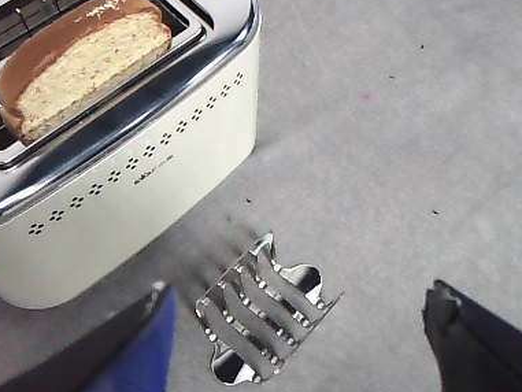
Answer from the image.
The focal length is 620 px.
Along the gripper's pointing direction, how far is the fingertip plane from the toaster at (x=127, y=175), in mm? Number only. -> 256
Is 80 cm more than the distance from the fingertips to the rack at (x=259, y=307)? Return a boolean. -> true
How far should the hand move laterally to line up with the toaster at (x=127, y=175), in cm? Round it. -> left: 11
